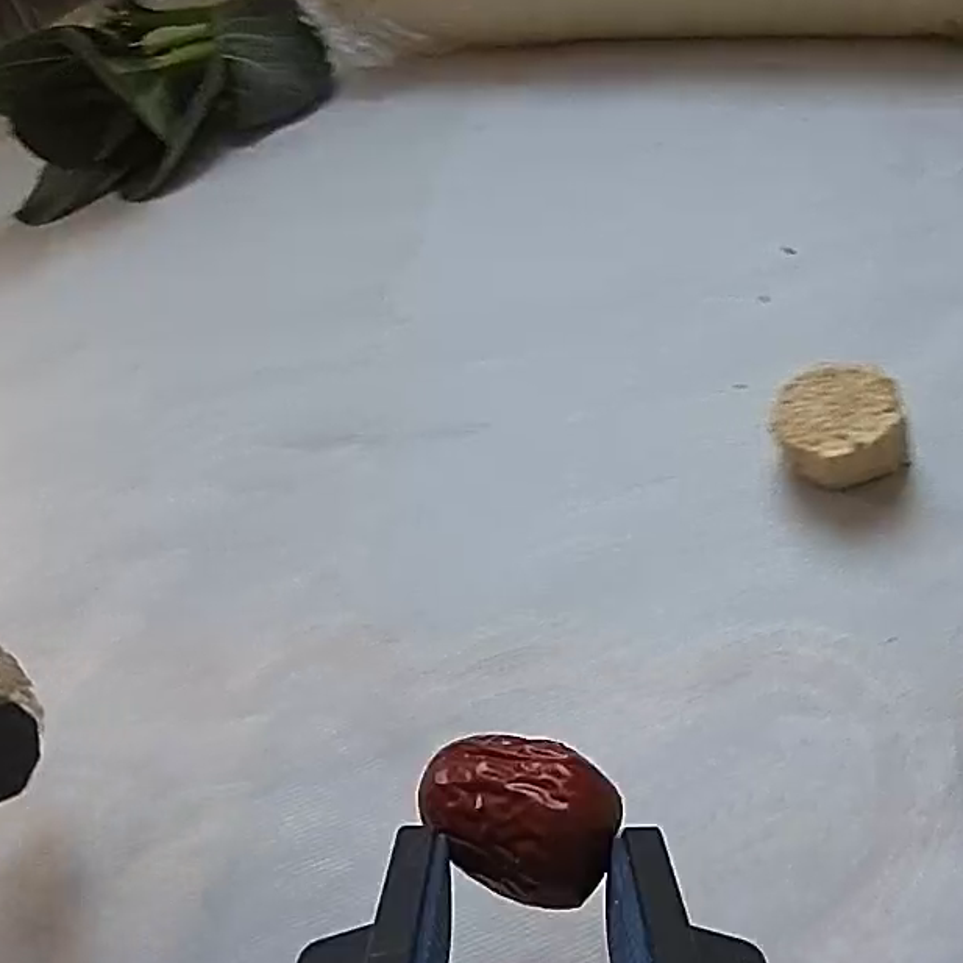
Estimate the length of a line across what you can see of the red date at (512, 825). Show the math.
True span ~ 2.1 cm
Edges: (486, 887), (549, 740)
Apparent span = sqrt((549 - 486)**2 + (887 - 740)**2) = 160 px
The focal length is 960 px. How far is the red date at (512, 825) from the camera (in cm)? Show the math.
Depth = focal length * true span / apparent span = 960 * 2.1 / 160 = 12.6 cm
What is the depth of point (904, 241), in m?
0.223
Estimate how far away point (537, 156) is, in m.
0.283
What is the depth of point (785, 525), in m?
0.187
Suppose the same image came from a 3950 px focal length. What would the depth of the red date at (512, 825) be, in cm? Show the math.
Depth = focal length * true span / apparent span = 3950 * 2.1 / 160 = 51.8 cm
